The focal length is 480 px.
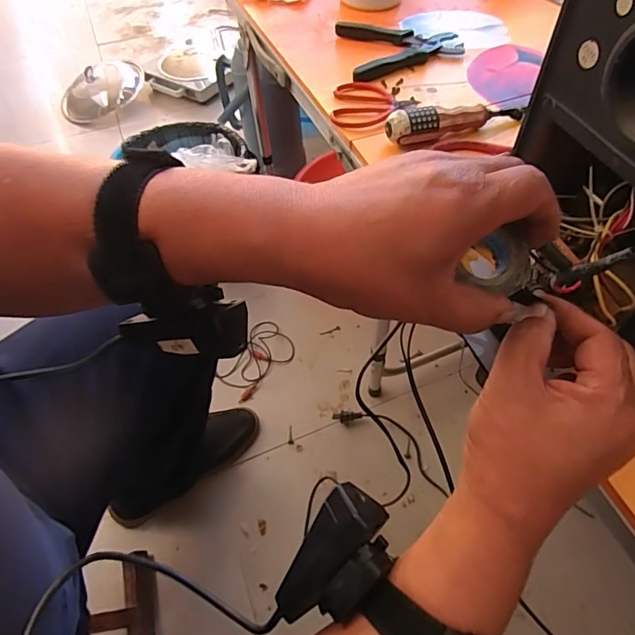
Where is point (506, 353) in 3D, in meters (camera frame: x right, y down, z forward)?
(0.102, 0.019, 0.254)

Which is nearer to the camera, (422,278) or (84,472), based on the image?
(422,278)

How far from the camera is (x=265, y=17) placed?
70.6 centimetres

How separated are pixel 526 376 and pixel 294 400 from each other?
2.382ft

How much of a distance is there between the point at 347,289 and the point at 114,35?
6.936 ft

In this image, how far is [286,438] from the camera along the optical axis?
2.934 feet

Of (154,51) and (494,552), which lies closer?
(494,552)

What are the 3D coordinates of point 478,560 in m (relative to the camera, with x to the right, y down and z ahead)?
(0.077, 0.114, 0.225)

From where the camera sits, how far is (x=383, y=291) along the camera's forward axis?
0.747 feet

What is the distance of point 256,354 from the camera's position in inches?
39.10

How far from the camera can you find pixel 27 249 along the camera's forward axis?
243mm

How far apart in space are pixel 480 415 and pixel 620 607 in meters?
0.670

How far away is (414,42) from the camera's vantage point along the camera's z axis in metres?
0.627

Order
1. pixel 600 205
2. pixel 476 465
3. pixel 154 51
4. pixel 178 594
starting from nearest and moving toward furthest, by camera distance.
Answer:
pixel 476 465 < pixel 600 205 < pixel 178 594 < pixel 154 51

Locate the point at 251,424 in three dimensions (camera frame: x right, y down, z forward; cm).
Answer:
(-11.6, 19.3, 88.4)

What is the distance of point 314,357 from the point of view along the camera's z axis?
0.997 metres

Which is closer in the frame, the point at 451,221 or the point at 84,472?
the point at 451,221

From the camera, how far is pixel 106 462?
591mm

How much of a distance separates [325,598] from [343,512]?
0.040 m

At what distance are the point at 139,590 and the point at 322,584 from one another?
2.020ft

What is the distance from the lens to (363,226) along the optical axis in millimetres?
217

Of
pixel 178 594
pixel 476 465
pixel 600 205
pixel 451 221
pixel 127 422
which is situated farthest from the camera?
pixel 178 594

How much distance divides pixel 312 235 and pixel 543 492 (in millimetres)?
164
